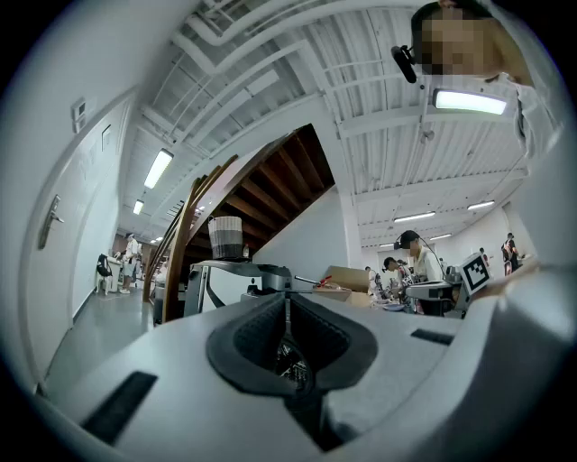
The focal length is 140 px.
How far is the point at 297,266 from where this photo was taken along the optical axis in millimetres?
2227

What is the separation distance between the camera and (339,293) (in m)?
0.909

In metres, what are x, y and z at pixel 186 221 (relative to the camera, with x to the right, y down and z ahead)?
(-1.437, -0.109, 1.668)

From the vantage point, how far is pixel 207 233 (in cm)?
171.2

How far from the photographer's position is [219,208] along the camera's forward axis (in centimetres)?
162.4

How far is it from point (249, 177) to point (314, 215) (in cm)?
128.8

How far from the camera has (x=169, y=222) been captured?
419.1 centimetres

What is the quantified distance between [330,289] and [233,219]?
1.219 meters

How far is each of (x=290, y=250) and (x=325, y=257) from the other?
0.623 m

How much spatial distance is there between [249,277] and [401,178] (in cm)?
312.1

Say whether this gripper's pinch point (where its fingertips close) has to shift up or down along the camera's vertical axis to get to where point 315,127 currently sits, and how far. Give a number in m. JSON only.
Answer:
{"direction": "up", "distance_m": 1.117}

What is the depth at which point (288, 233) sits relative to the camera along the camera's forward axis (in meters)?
2.469

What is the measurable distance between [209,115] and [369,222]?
4786 mm

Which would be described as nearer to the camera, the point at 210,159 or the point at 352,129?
the point at 352,129

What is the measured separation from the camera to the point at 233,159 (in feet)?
5.168

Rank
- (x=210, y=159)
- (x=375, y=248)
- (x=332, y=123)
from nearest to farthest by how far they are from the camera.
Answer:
1. (x=332, y=123)
2. (x=210, y=159)
3. (x=375, y=248)

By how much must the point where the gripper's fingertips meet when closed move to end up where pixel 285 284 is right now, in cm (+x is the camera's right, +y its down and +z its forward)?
(-4.0, 69.2, 163.8)

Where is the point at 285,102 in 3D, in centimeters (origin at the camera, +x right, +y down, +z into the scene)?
(-2.5, -136.0, 114.6)

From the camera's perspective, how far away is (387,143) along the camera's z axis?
1499 millimetres

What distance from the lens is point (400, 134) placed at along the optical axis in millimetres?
1319

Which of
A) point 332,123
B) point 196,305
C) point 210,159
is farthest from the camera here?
point 210,159

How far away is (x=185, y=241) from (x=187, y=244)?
46mm

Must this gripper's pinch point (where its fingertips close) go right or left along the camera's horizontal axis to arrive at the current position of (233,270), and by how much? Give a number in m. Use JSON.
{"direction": "left", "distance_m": 0.462}

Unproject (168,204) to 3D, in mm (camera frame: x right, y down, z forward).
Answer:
(-2881, -599, 2636)

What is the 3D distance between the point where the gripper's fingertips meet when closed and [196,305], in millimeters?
1335

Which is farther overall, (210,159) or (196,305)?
(210,159)

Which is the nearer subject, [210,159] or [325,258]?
[210,159]
